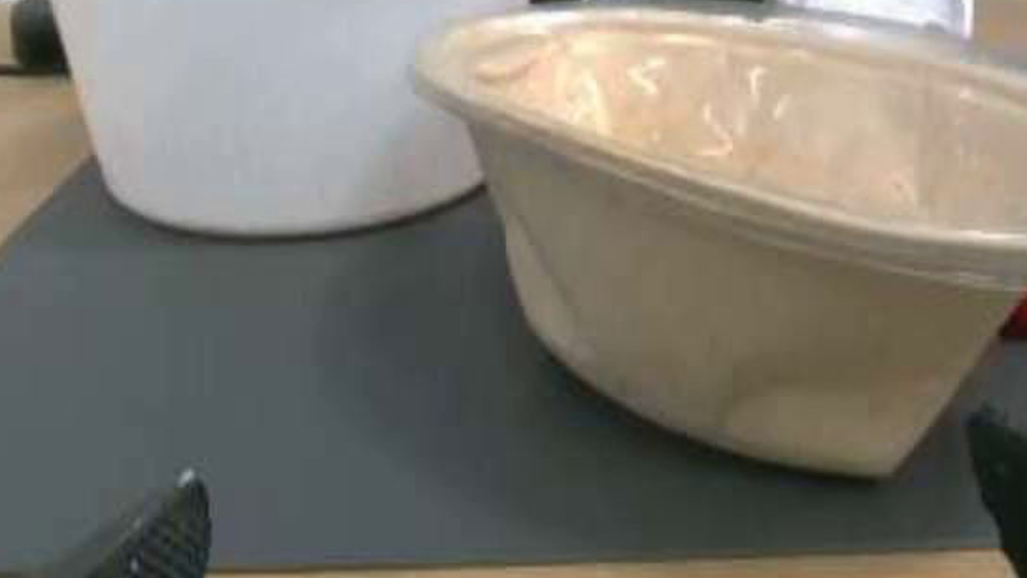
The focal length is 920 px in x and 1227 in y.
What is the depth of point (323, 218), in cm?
35.9
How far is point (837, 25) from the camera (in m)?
0.297
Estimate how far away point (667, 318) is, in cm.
21.6
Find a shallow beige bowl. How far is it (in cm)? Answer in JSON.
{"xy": [808, 212], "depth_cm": 17.6}
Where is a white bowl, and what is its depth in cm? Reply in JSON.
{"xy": [269, 33], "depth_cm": 32.1}
